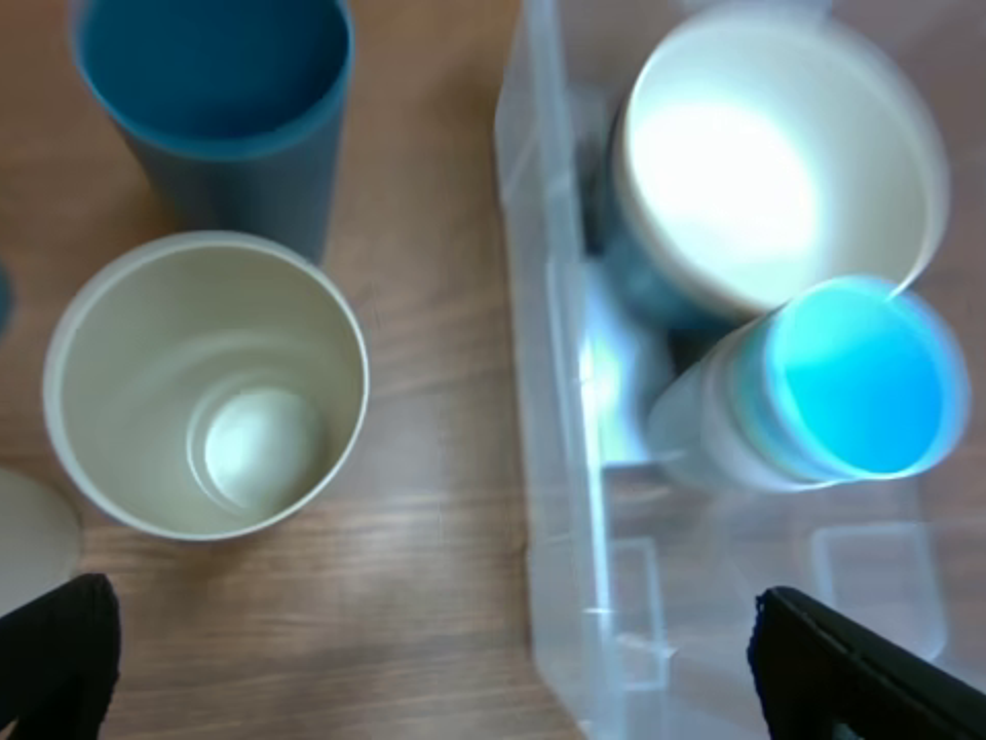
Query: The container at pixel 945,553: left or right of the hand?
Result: Right
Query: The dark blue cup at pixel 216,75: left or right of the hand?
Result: Left
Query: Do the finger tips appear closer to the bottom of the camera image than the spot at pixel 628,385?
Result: Yes
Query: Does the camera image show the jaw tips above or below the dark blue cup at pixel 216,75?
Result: Below
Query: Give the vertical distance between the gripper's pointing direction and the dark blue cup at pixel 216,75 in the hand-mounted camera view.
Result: Up: 63mm
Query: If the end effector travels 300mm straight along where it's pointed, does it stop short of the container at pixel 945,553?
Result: No
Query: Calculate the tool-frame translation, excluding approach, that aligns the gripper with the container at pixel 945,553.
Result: Right: 303mm, then down: 199mm
